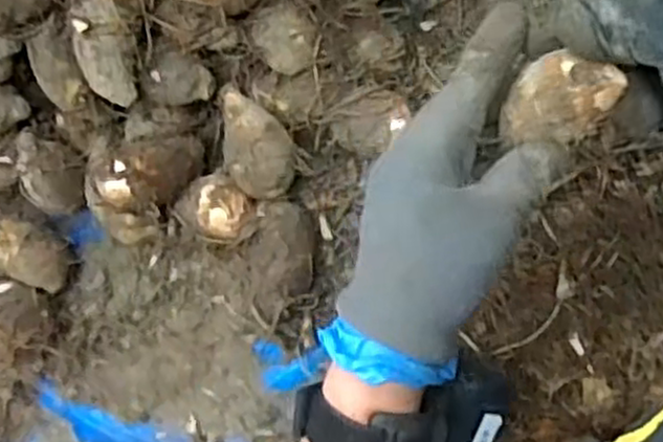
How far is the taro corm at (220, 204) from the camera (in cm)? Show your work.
Endpoints: (192, 184), (247, 237)
Real span ≈ 4.9 cm
Span in the image = √((247 − 192)² + (237 − 184)²) = 76 px
Focal length ≈ 770 px
Depth = focal length × real span ÷ span in the image = 770 × 4.9 ÷ 76 = 49.6 cm
